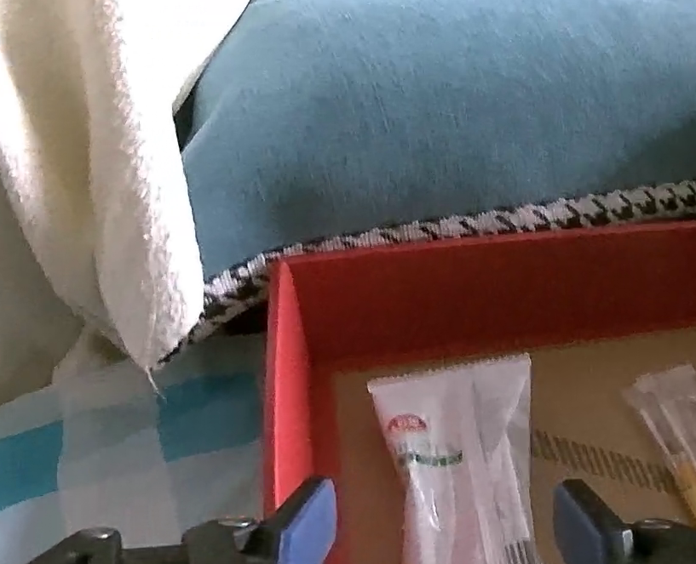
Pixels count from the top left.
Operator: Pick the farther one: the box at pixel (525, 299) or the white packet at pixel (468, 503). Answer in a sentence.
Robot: Measured from the camera, the farther of the box at pixel (525, 299) and the white packet at pixel (468, 503) is the box.
